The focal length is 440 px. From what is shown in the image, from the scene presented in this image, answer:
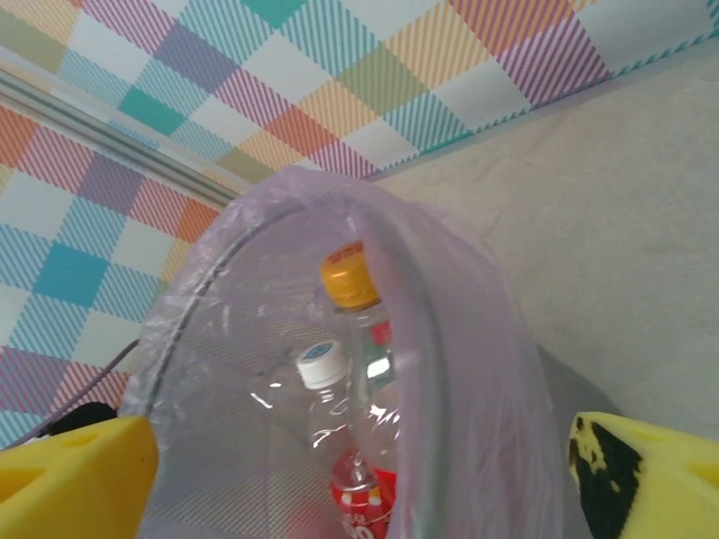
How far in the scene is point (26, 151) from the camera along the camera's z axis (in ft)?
2.292

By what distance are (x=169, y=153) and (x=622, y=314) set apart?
0.764m

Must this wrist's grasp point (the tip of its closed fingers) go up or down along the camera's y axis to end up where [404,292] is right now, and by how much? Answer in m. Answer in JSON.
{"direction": "up", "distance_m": 0.028}

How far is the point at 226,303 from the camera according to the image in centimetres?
31.6

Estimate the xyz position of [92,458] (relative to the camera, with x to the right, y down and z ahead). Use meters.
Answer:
(-0.043, 0.031, 0.073)

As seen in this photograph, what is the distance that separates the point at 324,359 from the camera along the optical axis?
0.261 metres

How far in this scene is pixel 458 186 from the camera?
0.559m

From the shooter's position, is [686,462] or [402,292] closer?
[686,462]

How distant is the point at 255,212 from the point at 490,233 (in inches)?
12.48

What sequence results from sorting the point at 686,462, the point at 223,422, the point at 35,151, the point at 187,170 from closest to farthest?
the point at 686,462 < the point at 223,422 < the point at 35,151 < the point at 187,170

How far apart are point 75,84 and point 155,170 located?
0.186 m

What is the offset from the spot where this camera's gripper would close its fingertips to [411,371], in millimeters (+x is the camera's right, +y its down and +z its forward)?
(15, -6, 37)

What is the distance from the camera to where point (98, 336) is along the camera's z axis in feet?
2.408

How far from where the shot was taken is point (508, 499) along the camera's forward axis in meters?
0.143

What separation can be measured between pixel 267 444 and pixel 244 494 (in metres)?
0.038

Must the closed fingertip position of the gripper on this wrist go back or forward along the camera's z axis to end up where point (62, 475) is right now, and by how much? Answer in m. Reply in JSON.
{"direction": "back", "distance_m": 0.027}

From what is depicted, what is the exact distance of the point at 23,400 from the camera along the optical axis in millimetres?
655

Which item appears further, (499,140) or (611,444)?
(499,140)

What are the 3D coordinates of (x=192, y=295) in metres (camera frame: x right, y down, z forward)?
(-0.113, 0.017, 0.309)

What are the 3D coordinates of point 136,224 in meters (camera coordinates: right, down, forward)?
(-0.397, -0.086, 0.800)

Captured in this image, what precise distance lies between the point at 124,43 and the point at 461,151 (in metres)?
0.463

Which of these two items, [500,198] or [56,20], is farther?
[56,20]

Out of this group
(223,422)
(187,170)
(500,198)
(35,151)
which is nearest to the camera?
(223,422)

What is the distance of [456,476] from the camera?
12.7 cm

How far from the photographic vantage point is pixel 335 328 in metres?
0.338

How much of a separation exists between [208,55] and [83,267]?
0.416 meters

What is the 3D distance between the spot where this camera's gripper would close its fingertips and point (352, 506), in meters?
0.203
